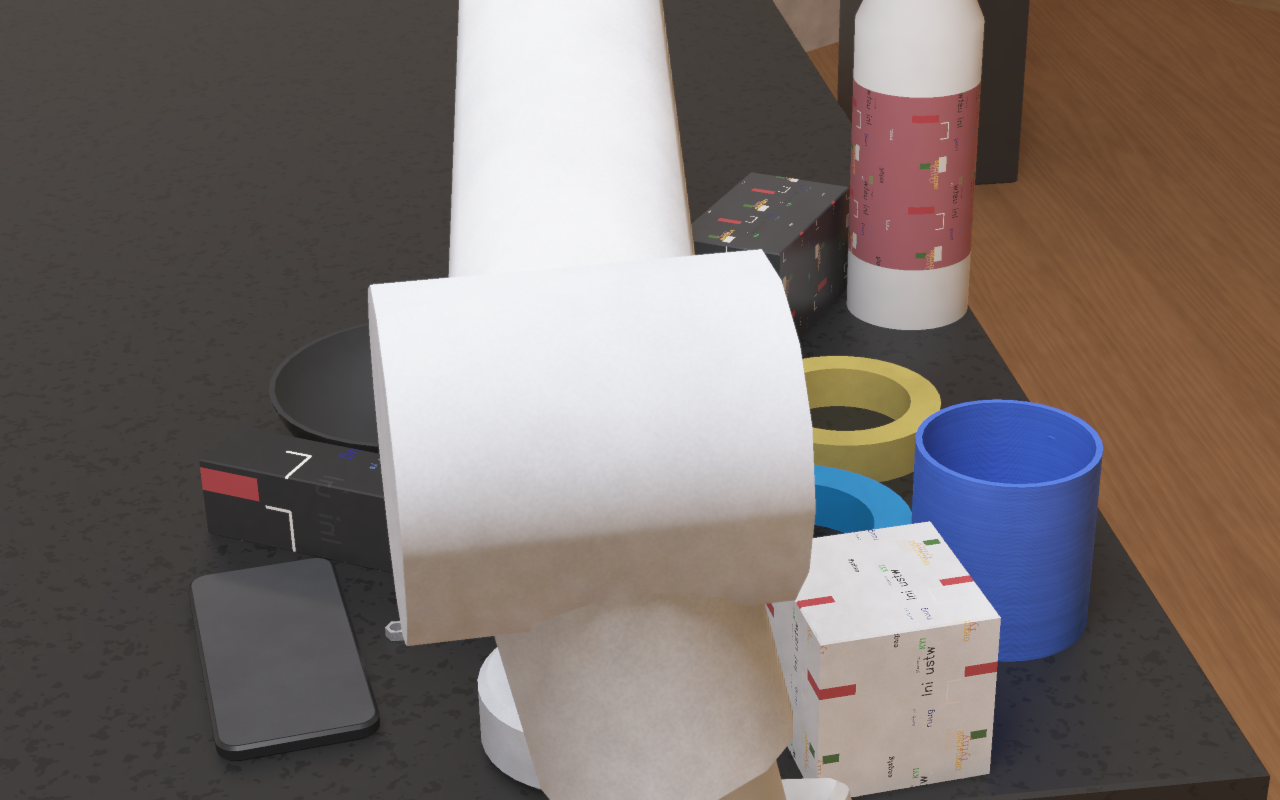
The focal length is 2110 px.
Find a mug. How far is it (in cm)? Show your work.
Pixel: (1015, 523)
Opposite edges: (911, 521), (1094, 538)
Size in pixels = sqrt((1094 - 911)^2 + (538 - 521)^2) = 184 px
Physical size: about 8.4 cm
Depth = focal length * physical size / size in pixels = 2110 * 8.4 / 184 = 96.3 cm
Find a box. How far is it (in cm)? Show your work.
Pixel: (888, 662)
Opposite edges: (869, 530), (911, 786)
Size in pixels = sqrt((911 - 869)^2 + (786 - 530)^2) = 259 px
Physical size: about 11.2 cm
Depth = focal length * physical size / size in pixels = 2110 * 11.2 / 259 = 91.2 cm
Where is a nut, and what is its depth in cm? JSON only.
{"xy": [394, 631], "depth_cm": 100.0}
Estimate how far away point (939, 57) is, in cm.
122.1
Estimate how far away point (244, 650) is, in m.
0.982
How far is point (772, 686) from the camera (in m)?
0.426
